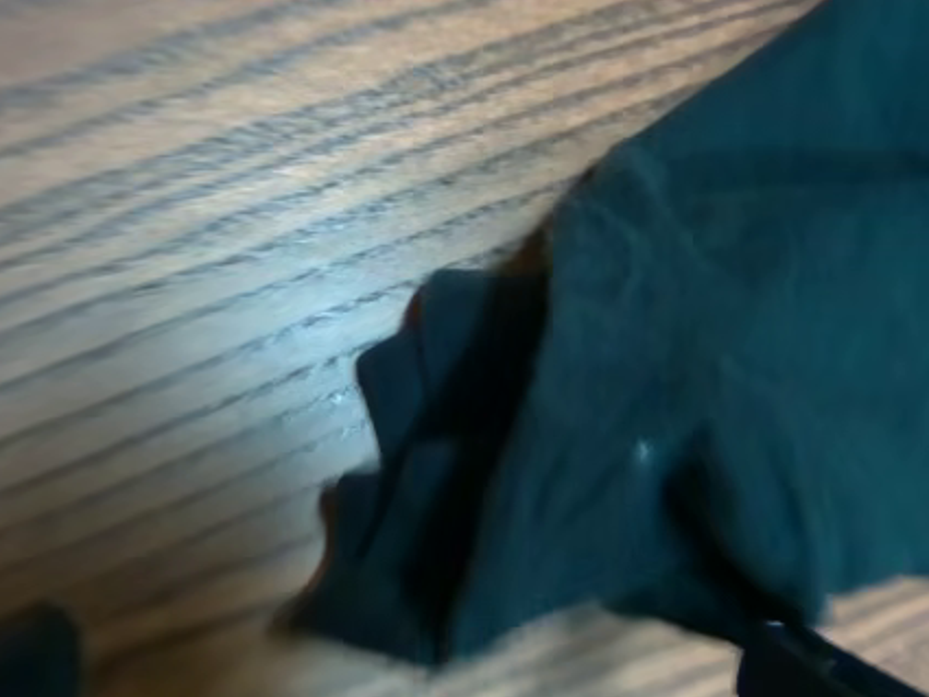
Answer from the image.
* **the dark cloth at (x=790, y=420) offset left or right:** 7.6cm to the right.
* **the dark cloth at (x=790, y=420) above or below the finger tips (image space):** Above.
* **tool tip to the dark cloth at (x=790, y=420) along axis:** 5.5cm.
